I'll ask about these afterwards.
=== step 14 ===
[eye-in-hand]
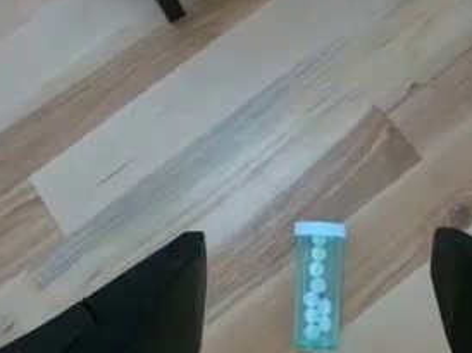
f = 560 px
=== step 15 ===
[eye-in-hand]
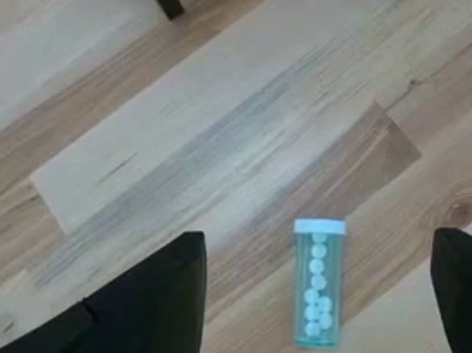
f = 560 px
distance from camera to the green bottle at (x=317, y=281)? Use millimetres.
284 mm
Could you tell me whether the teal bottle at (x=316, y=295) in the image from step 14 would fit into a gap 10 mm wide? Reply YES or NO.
NO
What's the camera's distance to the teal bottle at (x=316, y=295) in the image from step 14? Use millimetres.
285 mm
